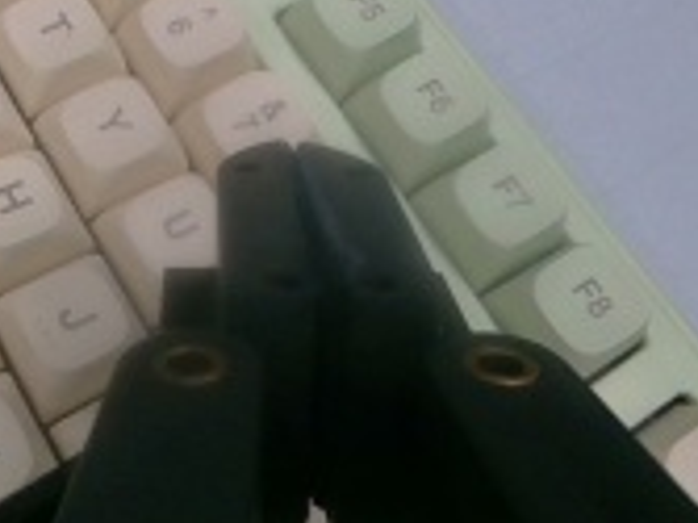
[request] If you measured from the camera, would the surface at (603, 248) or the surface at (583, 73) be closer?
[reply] The surface at (603, 248).
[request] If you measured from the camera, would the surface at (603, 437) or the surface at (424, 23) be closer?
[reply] The surface at (603, 437).
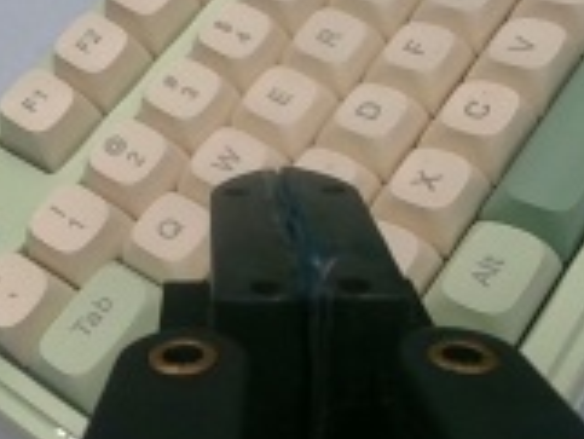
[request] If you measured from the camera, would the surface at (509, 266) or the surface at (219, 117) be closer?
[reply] The surface at (509, 266).
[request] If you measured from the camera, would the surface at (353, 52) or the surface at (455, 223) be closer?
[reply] The surface at (455, 223).
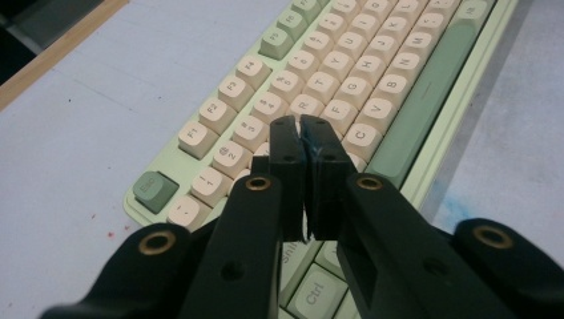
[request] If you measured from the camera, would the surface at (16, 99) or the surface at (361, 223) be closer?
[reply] The surface at (361, 223).
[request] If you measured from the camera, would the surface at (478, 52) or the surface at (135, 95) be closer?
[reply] The surface at (478, 52).
